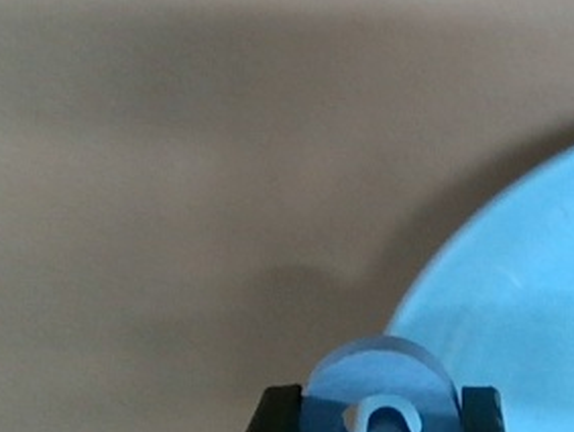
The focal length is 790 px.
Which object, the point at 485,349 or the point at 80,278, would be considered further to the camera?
the point at 80,278

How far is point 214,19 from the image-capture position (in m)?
0.199

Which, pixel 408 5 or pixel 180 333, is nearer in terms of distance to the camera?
pixel 408 5

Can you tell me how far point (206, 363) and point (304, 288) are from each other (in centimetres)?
3.6

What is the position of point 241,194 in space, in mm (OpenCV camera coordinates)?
(-11, -6, 212)

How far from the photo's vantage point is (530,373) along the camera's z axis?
0.675ft

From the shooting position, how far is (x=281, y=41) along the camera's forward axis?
19.8cm

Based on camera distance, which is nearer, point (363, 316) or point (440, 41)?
point (440, 41)

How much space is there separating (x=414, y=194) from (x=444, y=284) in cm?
2.6

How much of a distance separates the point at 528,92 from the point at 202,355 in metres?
0.114

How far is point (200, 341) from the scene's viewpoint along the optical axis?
8.97 inches

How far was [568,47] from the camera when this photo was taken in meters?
0.183

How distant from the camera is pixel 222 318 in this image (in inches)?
8.83

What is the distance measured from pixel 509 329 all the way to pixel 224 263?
3.06 inches

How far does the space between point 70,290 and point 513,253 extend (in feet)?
0.397

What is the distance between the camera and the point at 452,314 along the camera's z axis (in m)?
0.200

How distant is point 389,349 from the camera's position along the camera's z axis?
149 millimetres

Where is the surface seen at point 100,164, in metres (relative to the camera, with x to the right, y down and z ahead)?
(-0.048, -0.014, 0.218)

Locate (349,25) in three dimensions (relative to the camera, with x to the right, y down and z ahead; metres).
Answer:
(0.015, -0.047, 0.193)

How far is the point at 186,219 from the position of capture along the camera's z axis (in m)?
0.217

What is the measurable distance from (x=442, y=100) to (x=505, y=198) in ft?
0.112
